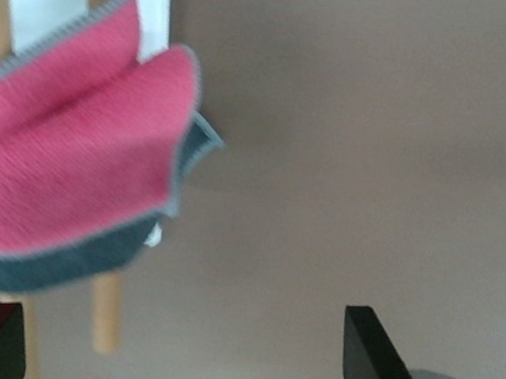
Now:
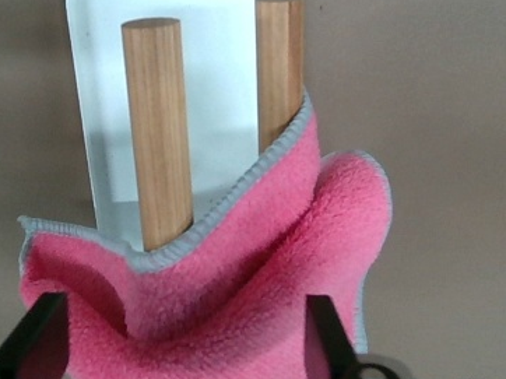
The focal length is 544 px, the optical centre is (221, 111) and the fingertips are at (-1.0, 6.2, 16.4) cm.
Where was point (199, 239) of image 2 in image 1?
[10, 68]
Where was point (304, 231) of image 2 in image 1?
[110, 88]
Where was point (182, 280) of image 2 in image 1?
out of view
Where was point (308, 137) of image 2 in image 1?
[119, 16]
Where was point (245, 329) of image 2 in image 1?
[43, 143]
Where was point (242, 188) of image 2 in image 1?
[54, 40]
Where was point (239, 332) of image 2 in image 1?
[37, 143]
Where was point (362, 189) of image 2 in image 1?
[169, 68]
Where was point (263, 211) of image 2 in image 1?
[76, 66]
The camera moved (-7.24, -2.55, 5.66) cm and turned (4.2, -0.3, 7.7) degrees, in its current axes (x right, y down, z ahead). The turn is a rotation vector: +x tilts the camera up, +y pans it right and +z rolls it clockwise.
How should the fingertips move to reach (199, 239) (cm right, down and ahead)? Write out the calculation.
Same point in image 1: (10, 68)
Lens distortion: small
With the camera's turn undone = (10, 68) rotated by (-4.2, 0.3, -7.7) degrees = (12, 136)
Disparity in x = 12 − 199 = -187 px
Pixels from centre = 12 − 221 = -209 px
Depth = (focal length × move right − pixels from centre × move ahead) ÷ disparity = (544 × (-7.24) − (-209) × 5.66) ÷ (-187) = (-3938.56 − (-1182.94)) ÷ (-187) = -2755.62 ÷ (-187) = 14.7 cm
Right of the camera = (x − centre x) × depth ÷ focal length = (199 − 221) × 14.7 ÷ 544 = -0.6 cm
Down from the camera = (y − centre y) × depth ÷ focal length = (239 − 111) × 14.7 ÷ 544 = 3.5 cm
Offset = (right, down, depth) − fingertips = (-0.6, 3.5, 14.7) − (-1.0, 6.2, 16.4) = (0.4, -2.7, -1.7) cm
Is that point where the fingertips would close? no
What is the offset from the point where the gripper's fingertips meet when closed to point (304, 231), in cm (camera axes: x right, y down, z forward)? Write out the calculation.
Same point in image 1: (110, 88)
Lens distortion: small
With the camera's turn undone = (110, 88) rotated by (-4.2, 0.3, -7.7) degrees = (113, 143)
Disparity in x = 113 − 304 = -191 px
Pixels from centre = 113 − 221 = -108 px
Depth = (focal length × move right − pixels from centre × move ahead) ÷ disparity = (544 × (-7.24) − (-108) × 5.66) ÷ (-191) = (-3938.56 − (-611.28)) ÷ (-191) = -3327.28 ÷ (-191) = 17.4 cm
Right of the camera = (x − centre x) × depth ÷ focal length = (304 − 221) × 17.4 ÷ 544 = 2.7 cm
Down from the camera = (y − centre y) × depth ÷ focal length = (231 − 111) × 17.4 ÷ 544 = 3.8 cm
Offset = (right, down, depth) − fingertips = (2.7, 3.8, 17.4) − (-1.0, 6.2, 16.4) = (3.7, -2.4, 1.0) cm
Is that point where the fingertips would close? no
